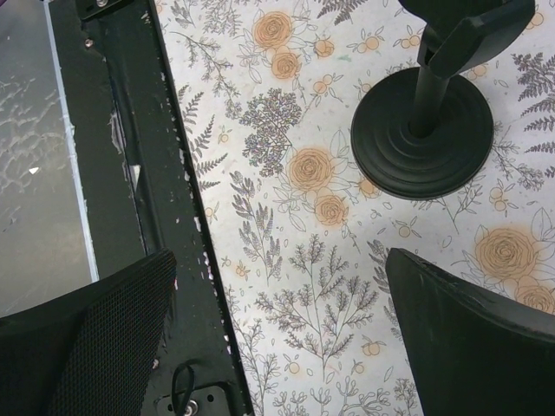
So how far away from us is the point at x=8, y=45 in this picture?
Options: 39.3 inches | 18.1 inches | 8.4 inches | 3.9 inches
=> 18.1 inches
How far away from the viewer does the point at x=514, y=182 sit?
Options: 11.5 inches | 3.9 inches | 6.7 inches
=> 11.5 inches
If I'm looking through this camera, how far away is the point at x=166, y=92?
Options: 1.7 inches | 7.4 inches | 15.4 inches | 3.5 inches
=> 15.4 inches
